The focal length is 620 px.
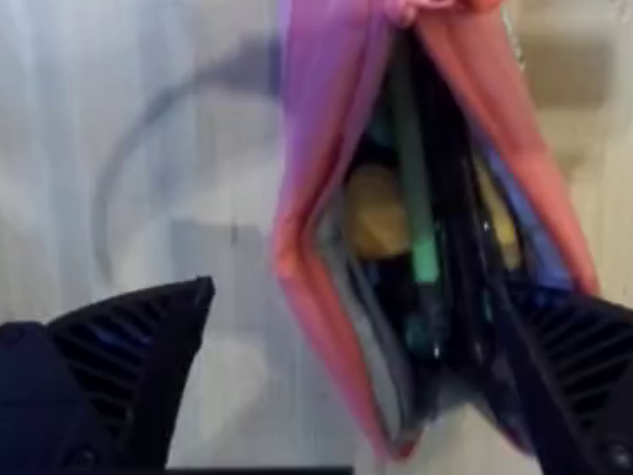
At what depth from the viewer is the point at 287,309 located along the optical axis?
305mm

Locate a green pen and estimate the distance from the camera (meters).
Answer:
(414, 197), 0.239 meters

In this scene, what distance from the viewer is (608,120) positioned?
0.861ft

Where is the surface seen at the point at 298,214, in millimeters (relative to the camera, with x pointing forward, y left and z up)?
(215, 6, 8)

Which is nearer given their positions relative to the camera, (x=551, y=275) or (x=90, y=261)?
(x=551, y=275)

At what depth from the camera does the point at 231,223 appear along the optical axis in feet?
0.958

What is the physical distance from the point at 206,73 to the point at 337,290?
11.7 cm

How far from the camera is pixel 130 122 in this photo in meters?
0.280

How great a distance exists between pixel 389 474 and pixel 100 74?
24.8cm

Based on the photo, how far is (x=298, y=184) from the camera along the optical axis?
8.35 inches

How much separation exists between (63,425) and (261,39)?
0.613ft

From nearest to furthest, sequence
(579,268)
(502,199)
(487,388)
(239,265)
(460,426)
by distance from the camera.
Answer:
(579,268), (502,199), (487,388), (239,265), (460,426)

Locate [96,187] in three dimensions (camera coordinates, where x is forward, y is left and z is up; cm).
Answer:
(29.1, 10.2, 2.3)

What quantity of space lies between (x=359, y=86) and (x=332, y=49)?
16 millimetres

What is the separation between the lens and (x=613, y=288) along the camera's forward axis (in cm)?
28.8

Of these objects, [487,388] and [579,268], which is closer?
[579,268]

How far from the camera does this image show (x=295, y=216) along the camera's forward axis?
8.43 inches

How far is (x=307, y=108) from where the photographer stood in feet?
0.663
